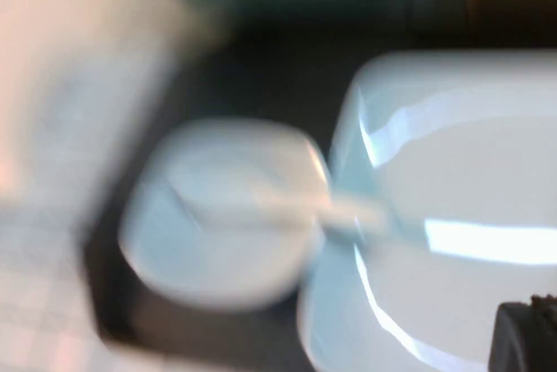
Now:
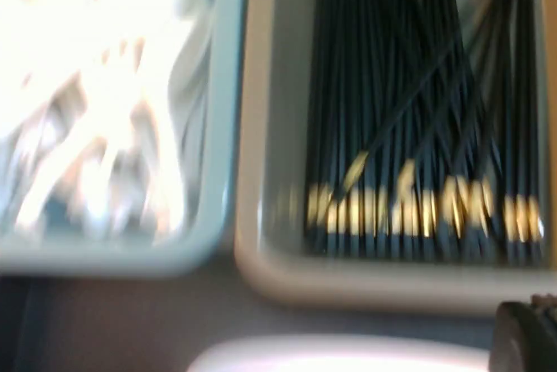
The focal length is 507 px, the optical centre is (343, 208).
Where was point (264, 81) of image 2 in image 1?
out of view
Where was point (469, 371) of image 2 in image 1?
out of view
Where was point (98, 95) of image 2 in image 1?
out of view
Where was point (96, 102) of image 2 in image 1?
out of view
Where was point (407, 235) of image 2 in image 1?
out of view
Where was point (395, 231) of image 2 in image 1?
out of view
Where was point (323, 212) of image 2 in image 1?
out of view
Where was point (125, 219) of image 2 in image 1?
out of view
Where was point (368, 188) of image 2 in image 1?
out of view
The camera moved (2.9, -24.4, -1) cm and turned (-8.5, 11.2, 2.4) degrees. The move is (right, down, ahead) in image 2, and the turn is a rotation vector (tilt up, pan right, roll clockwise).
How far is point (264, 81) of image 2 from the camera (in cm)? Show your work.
In image 1: out of view, so can't triangulate
Depth by eye ≈ 27.2 cm
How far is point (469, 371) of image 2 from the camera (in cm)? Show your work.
In image 1: out of view, so can't triangulate
Depth by eye ≈ 33.8 cm
